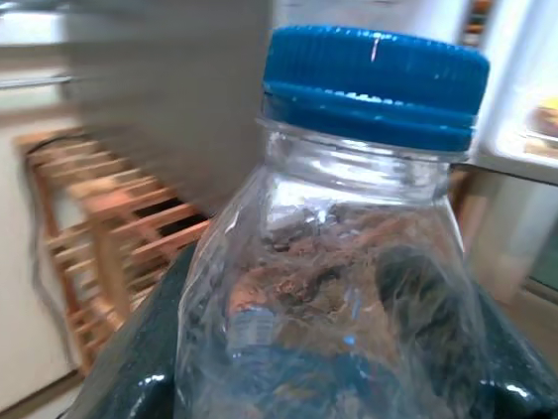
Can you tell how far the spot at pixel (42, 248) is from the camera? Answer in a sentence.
Along the camera's viewing axis, the spot at pixel (42, 248) is 71.0 cm out.
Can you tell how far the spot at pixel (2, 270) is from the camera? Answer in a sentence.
Along the camera's viewing axis, the spot at pixel (2, 270) is 68.0 cm out.
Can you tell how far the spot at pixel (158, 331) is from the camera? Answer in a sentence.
Along the camera's viewing axis, the spot at pixel (158, 331) is 6.5 cm out.
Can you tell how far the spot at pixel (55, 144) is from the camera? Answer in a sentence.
Along the camera's viewing axis, the spot at pixel (55, 144) is 58.4 cm out.
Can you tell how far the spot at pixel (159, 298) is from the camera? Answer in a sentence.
Along the camera's viewing axis, the spot at pixel (159, 298) is 7.3 cm out.
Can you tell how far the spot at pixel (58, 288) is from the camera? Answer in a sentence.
Along the camera's viewing axis, the spot at pixel (58, 288) is 77.5 cm out.
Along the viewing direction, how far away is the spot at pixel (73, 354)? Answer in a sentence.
The spot at pixel (73, 354) appears at a camera distance of 88.2 cm.
